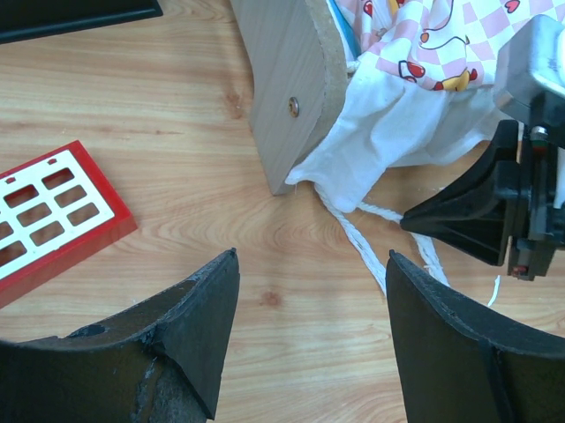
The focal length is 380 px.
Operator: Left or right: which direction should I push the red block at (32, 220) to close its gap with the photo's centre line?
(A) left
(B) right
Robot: (B) right
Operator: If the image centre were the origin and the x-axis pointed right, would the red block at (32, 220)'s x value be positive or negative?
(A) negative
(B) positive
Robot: (A) negative
